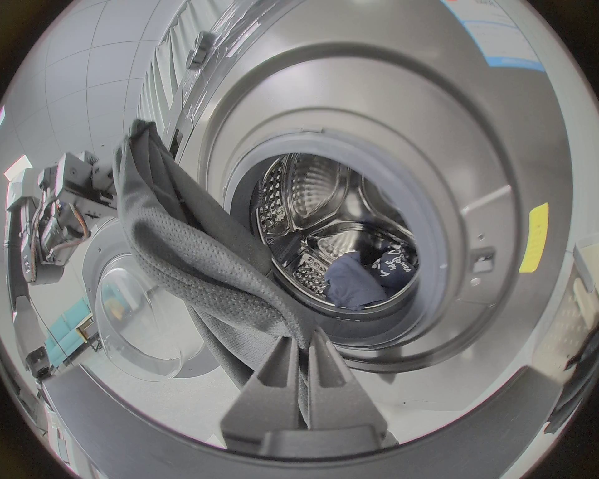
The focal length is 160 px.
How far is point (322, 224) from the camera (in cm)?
52.7
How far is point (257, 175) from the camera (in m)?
0.219
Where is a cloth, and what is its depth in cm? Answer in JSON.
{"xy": [352, 290], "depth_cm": 29.3}
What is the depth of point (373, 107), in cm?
9.2
